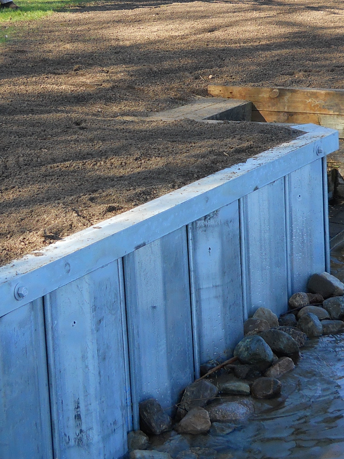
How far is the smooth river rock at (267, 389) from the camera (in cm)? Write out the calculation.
Edges: (250, 387), (281, 387)
True span ≈ 11.9 cm
Apparent span = 281 - 250 = 31 px
Focal length ≈ 1090 px
Distance = focal length · true span / apparent span = 1090 · 11.9 / 31 = 418.4 cm
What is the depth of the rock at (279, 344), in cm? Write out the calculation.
Edges: (268, 329), (297, 359)
True span ≈ 17.5 cm
Apparent span = √((297 - 268)² + (359 - 329)²) = 42 px
Distance = focal length · true span / apparent span = 1090 · 17.5 / 42 = 454.2 cm
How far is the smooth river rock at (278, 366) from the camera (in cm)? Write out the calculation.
Edges: (264, 376), (291, 358)
True span ≈ 13.2 cm
Apparent span = √((291 - 264)² + (376 - 358)²) = 32 px
Distance = focal length · true span / apparent span = 1090 · 13.2 / 32 = 449.6 cm
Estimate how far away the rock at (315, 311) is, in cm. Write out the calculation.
Edges: (297, 313), (329, 315)
True span ≈ 14.8 cm
Apparent span = √((329 - 297)² + (315 - 313)²) = 32 px
Distance = focal length · true span / apparent span = 1090 · 14.8 / 32 = 504.1 cm
